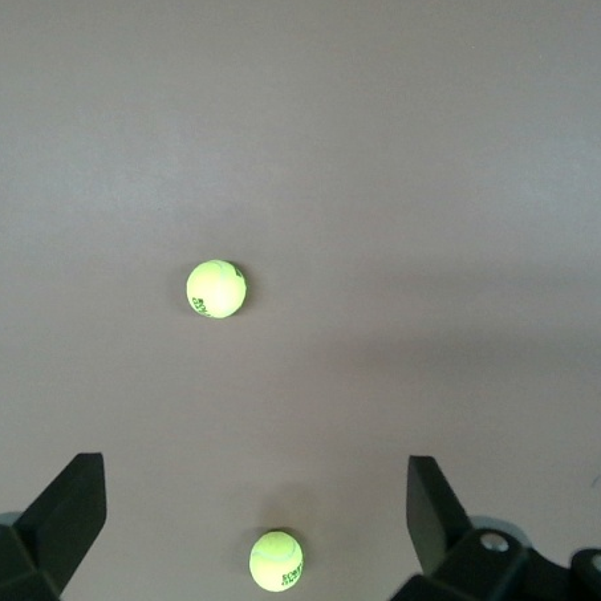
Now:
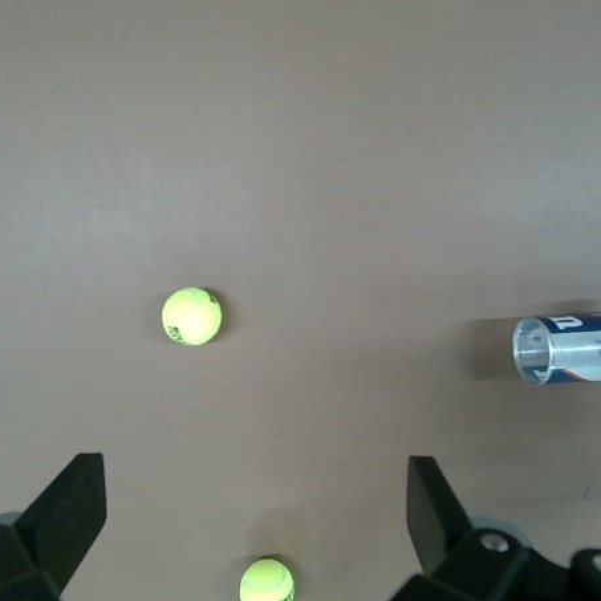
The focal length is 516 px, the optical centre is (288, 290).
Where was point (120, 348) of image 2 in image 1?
[141, 317]
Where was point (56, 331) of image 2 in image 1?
[77, 297]
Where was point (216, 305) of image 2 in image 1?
[241, 279]
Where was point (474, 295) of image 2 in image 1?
[499, 282]
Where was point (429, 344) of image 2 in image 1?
[451, 328]
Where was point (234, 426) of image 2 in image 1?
[251, 400]
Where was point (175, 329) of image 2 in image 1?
[200, 301]
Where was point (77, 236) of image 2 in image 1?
[102, 202]
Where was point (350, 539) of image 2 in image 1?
[361, 516]
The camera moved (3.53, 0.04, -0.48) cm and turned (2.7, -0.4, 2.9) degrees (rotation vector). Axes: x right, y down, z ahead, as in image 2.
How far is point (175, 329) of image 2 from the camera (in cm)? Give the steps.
Same point in image 1: (200, 301)
Lens distortion: small
Without the rotation = (200, 301) rotated by (-2.7, 0.4, -2.9) degrees = (205, 330)
Shift in x = 205 − 175 = 30 px
Pixels from centre = 205 − 288 = -83 px
Depth = (focal length × move right − pixels from centre × move ahead) ÷ shift = (516 × 3.53 − (-83) × (-0.48)) ÷ 30 = (1821.48 − 39.84) ÷ 30 = 1781.64 ÷ 30 = 59.4 cm
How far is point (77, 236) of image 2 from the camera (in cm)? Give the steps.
Same point in image 1: (102, 202)
Lens distortion: small
Without the rotation = (102, 202) rotated by (-2.7, 0.4, -2.9) degrees = (104, 236)
Shift in x = 104 − 77 = 27 px
Pixels from centre = 104 − 288 = -184 px
Depth = (focal length × move right − pixels from centre × move ahead) ÷ shift = (516 × 3.53 − (-184) × (-0.48)) ÷ 27 = (1821.48 − 88.32) ÷ 27 = 1733.16 ÷ 27 = 64.2 cm
